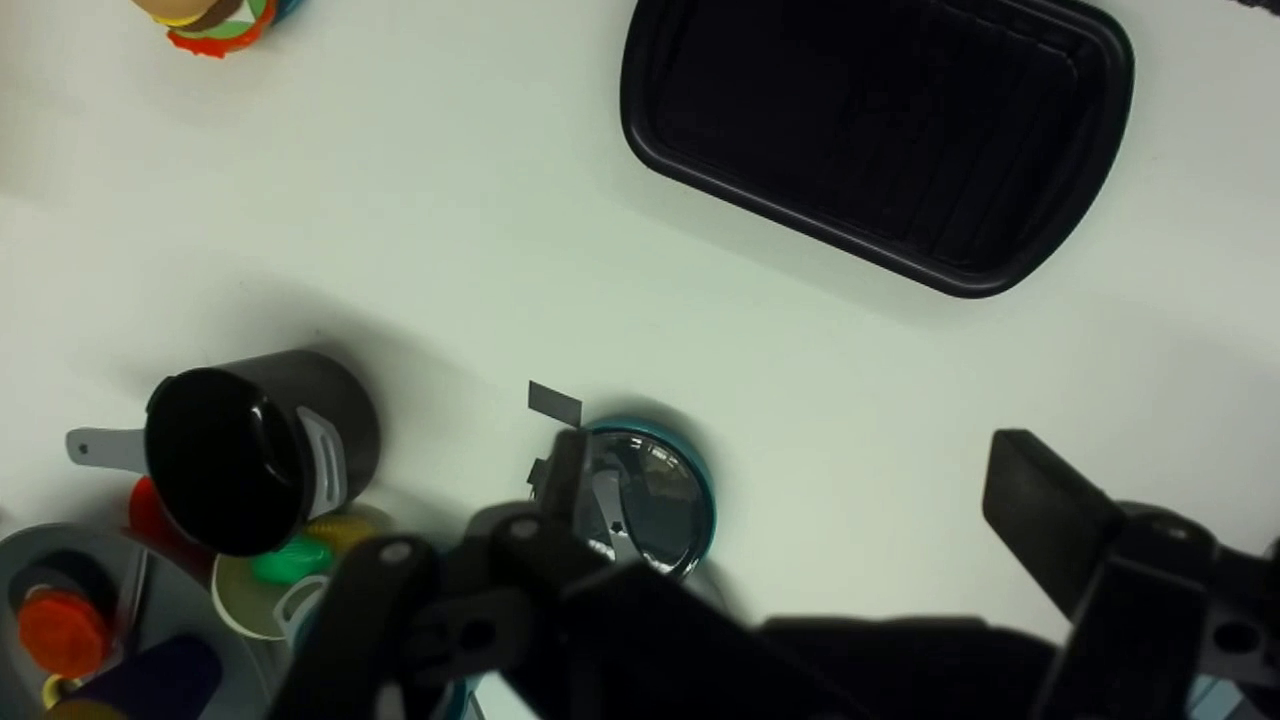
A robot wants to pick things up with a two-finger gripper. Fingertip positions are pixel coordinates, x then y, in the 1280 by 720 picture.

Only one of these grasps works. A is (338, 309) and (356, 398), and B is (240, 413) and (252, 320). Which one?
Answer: B

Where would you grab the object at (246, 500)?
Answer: [[293, 463], [401, 466]]

